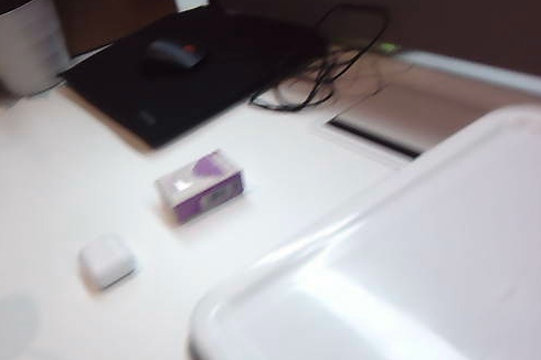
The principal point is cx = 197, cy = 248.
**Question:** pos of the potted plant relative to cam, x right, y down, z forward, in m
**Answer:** [-0.283, -0.342, 0.765]

